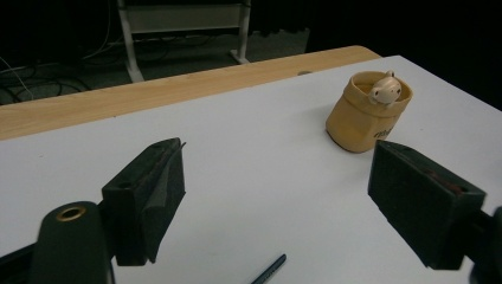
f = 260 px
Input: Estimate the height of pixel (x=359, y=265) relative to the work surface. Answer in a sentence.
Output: It's 0 mm up.
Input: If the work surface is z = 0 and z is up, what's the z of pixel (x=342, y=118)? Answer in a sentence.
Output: Its height is 37 mm.
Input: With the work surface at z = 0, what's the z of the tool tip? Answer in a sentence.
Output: The tips are 140 mm up.
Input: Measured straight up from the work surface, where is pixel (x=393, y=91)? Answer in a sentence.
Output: Its height is 96 mm.
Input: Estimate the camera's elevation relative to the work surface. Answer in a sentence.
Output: It's 223 mm up.
